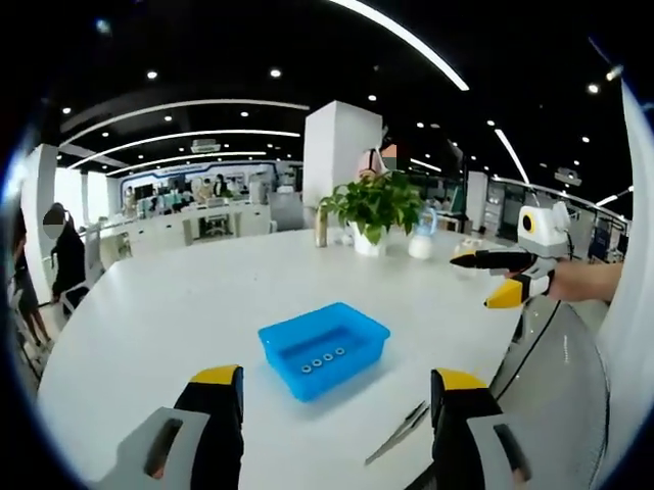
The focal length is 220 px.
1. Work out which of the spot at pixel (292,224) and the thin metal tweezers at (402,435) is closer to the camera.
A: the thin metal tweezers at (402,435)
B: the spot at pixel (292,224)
A
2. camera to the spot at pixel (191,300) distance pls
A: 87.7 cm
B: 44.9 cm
B
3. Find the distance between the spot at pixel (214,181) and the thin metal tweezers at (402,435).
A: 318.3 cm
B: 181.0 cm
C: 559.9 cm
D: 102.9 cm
C
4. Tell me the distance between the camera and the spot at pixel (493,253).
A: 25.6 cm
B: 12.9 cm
A
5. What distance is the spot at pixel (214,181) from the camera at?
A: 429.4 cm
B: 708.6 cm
A
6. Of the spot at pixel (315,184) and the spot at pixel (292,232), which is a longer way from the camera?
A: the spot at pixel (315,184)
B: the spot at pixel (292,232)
A
